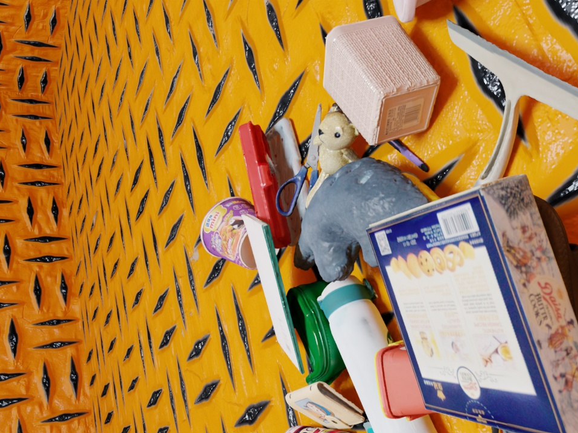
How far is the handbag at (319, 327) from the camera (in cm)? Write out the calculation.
Edges: (306, 284), (327, 383)
Real size ≈ 14.1 cm
Apparent size = √((327 - 306)² + (383 - 284)²) = 101 px
Focal length ≈ 550 px
Depth = focal length · real size / apparent size = 550 · 14.1 / 101 = 76.8 cm
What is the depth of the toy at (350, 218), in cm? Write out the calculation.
Edges: (391, 164), (303, 269)
Real size ≈ 16.2 cm
Apparent size = √((391 - 303)² + (269 - 164)²) = 137 px
Depth = focal length · real size / apparent size = 550 · 16.2 / 137 = 65.0 cm
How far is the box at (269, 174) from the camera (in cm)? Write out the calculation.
Edges: (258, 124), (283, 247)
Real size ≈ 19.5 cm
Apparent size = √((283 - 258)² + (247 - 124)²) = 126 px
Depth = focal length · real size / apparent size = 550 · 19.5 / 126 = 85.1 cm
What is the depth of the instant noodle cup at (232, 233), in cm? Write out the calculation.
Edges: (237, 196), (237, 264)
Real size ≈ 11.3 cm
Apparent size = 264 - 196 = 68 px
Depth = focal length · real size / apparent size = 550 · 11.3 / 68 = 91.4 cm
